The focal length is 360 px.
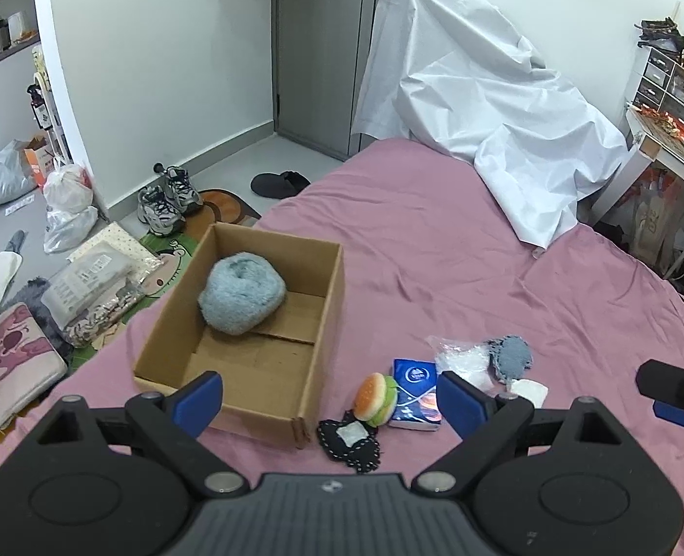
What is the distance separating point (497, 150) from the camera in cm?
67.6

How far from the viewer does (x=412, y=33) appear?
0.639 meters

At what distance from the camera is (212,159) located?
146.1cm

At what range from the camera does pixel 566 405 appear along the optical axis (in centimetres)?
34.7

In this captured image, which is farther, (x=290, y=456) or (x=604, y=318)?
(x=604, y=318)

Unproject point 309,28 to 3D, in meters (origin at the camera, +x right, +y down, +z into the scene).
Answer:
(-0.122, -1.022, 1.225)

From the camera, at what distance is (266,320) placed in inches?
16.28

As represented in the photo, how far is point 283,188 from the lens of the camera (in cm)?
129.9

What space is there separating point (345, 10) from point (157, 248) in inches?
43.33

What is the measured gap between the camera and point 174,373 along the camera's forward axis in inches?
13.37

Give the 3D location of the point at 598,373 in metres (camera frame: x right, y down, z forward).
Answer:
(0.336, 0.121, 0.374)

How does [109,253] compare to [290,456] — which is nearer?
[290,456]

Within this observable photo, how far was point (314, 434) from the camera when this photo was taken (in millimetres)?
338

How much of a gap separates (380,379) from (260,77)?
1.541 meters

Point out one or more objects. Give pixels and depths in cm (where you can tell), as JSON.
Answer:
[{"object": "open cardboard box", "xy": [321, 339], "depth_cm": 30.3}, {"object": "crumpled white sheet", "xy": [481, 125], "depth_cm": 71.3}, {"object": "fluffy grey-blue plush", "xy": [241, 300], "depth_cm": 35.4}, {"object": "clear plastic bag", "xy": [459, 359]}, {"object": "grey-blue cloth", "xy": [512, 356], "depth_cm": 37.5}, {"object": "burger plush", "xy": [375, 398], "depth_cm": 31.7}]

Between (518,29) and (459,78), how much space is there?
0.368 metres

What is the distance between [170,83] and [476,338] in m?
1.319

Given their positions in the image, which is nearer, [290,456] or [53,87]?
[290,456]
